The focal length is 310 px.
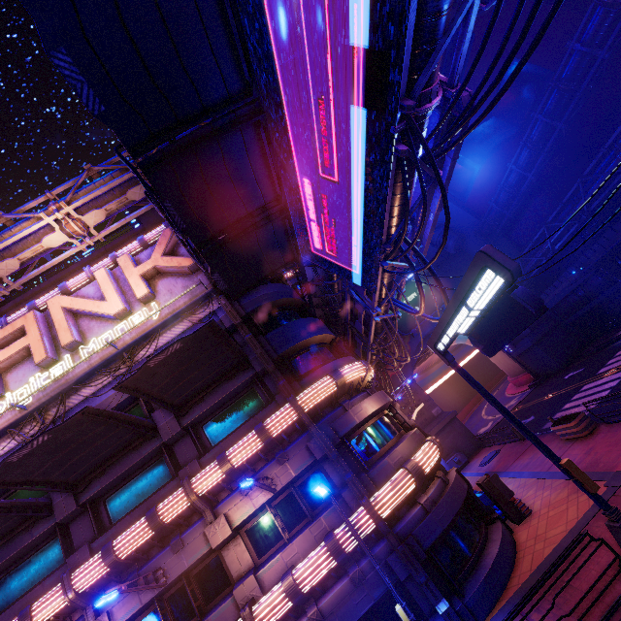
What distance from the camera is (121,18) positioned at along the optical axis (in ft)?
22.9

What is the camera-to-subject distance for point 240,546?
12.1m

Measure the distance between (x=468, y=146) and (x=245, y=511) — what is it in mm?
43619

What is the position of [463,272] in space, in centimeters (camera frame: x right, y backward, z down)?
(1987, -4038, -498)

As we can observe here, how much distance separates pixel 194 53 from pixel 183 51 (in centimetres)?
28

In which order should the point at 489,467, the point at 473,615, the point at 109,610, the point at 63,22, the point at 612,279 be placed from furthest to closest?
the point at 612,279
the point at 489,467
the point at 109,610
the point at 473,615
the point at 63,22

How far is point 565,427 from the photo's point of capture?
16328mm

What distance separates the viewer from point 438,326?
31.1 feet

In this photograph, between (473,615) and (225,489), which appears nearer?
(473,615)

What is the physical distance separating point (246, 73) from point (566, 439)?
22374mm

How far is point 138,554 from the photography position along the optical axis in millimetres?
11789

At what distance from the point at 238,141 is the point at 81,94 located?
439 centimetres

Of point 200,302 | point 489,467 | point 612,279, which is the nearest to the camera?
point 200,302

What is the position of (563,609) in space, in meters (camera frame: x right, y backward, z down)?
(6.65, -8.17, 7.88)

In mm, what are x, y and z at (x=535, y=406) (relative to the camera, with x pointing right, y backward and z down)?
(21115, -29188, 8984)

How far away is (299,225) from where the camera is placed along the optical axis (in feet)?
44.9

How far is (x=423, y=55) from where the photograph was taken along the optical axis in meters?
6.81

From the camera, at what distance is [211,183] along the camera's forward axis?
11062 mm

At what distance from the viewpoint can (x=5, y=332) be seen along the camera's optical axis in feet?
51.3

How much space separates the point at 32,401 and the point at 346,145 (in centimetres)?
1745

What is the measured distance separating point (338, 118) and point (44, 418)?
59.4ft

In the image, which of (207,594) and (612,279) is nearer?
(207,594)

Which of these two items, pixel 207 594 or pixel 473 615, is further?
pixel 207 594
